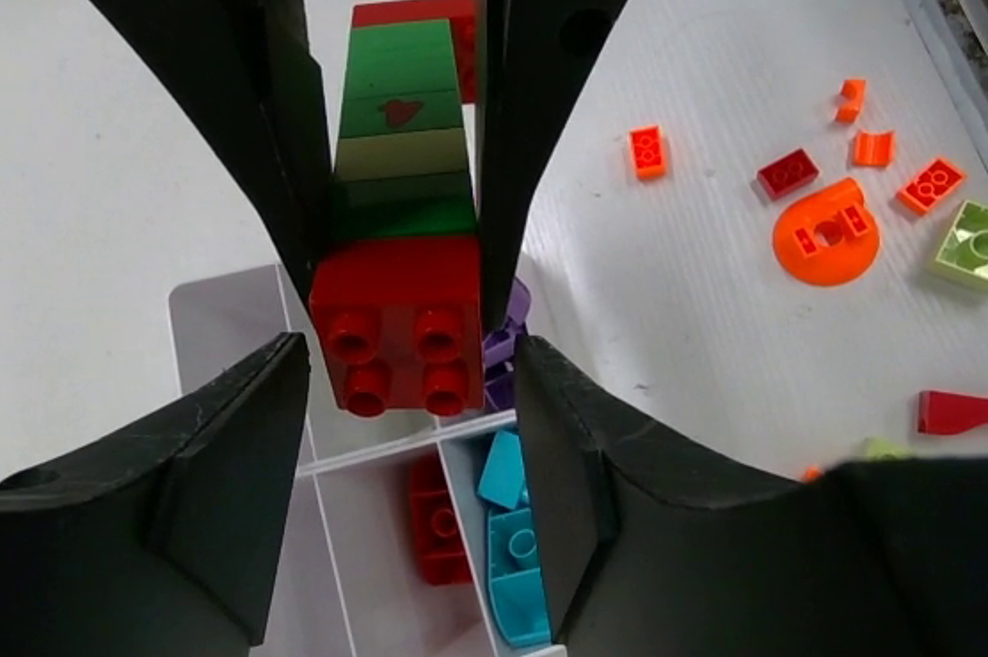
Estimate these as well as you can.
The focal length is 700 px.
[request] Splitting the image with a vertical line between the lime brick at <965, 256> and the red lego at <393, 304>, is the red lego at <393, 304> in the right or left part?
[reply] left
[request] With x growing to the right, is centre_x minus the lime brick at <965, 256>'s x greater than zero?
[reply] no
